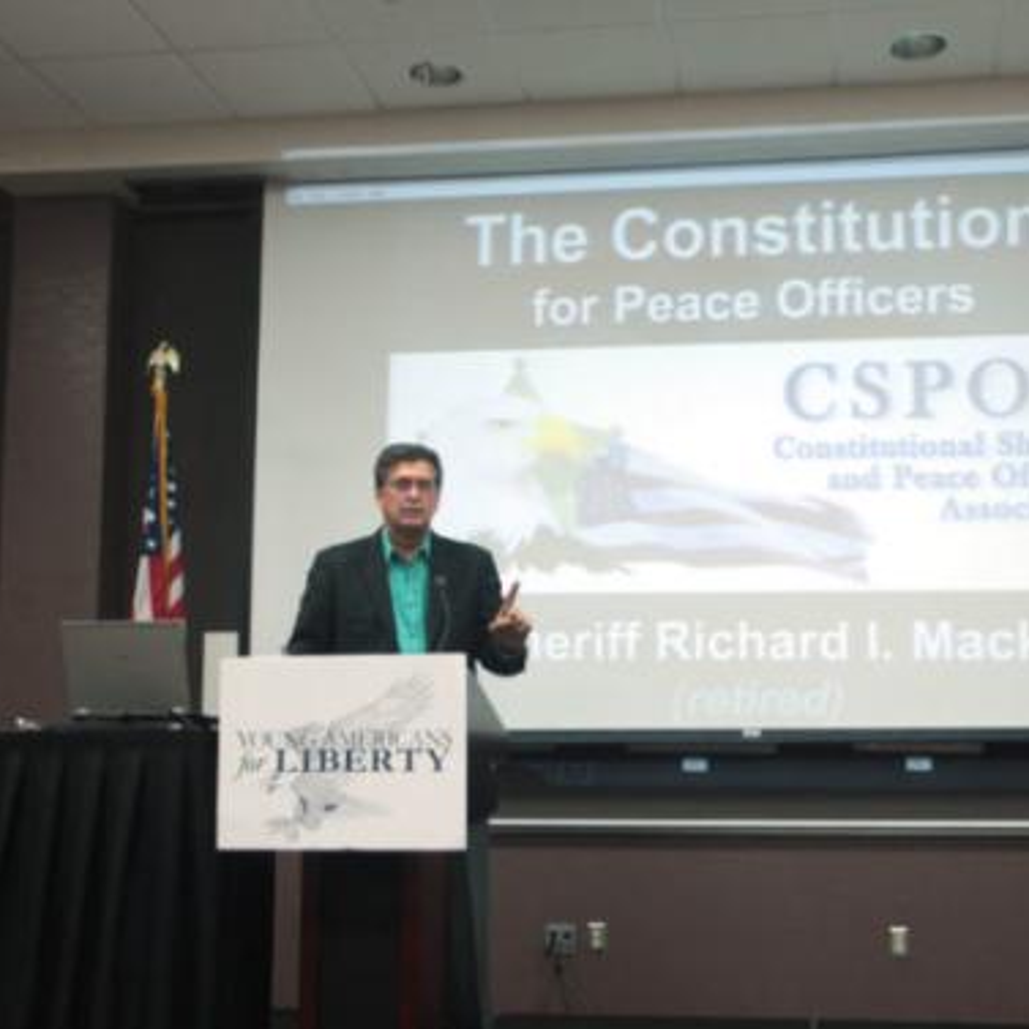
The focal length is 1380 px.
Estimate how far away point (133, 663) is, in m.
3.12
